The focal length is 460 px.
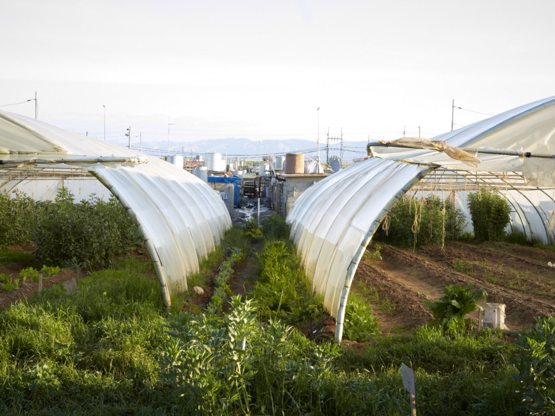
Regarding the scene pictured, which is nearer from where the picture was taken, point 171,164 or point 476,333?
point 476,333

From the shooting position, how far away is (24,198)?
12.8 metres

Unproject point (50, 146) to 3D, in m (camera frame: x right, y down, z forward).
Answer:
(-2.55, -0.69, 5.10)

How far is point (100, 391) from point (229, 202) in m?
19.2

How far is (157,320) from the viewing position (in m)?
5.65

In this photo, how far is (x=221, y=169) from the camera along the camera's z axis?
41542 millimetres

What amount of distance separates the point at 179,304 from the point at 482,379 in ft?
13.8

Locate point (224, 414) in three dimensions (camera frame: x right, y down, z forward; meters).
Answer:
(-0.42, 1.63, 3.61)

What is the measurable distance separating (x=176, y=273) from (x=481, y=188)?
385 inches

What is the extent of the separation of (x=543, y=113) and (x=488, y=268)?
20.5ft

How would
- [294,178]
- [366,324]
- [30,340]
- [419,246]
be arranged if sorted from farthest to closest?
[294,178]
[419,246]
[366,324]
[30,340]

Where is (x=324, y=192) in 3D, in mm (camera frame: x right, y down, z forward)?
(1335, -437, 13030)

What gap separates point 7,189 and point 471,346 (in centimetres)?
1468

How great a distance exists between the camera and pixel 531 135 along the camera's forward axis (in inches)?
211

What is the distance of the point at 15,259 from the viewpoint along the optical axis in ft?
33.0

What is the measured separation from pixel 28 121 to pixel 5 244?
7.06 metres

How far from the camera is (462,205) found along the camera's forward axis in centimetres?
1632

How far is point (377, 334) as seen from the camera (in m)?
5.84

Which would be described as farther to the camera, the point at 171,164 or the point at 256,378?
the point at 171,164

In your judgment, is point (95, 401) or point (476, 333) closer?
point (95, 401)

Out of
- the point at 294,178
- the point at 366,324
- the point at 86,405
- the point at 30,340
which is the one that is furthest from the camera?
the point at 294,178

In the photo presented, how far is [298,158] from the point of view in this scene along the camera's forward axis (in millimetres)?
20902

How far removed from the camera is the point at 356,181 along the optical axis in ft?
32.3
